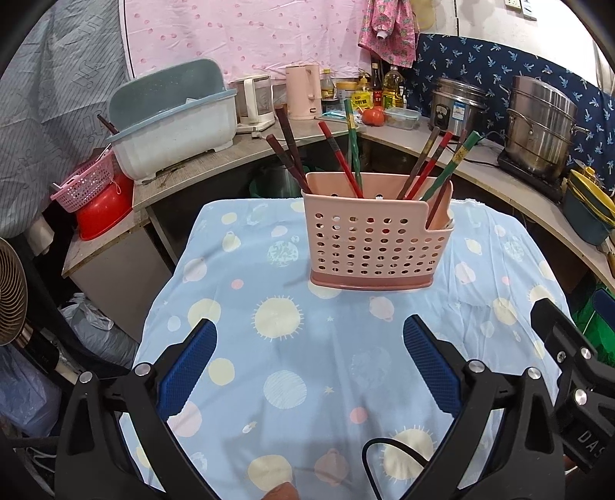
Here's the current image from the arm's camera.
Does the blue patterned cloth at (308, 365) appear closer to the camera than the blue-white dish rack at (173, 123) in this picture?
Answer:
yep
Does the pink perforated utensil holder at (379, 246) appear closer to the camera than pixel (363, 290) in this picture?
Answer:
yep
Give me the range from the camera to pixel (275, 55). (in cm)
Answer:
75.8
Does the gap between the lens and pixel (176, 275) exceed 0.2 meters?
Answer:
yep
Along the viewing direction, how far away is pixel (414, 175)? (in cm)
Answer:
26.5
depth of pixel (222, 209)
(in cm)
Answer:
49.1
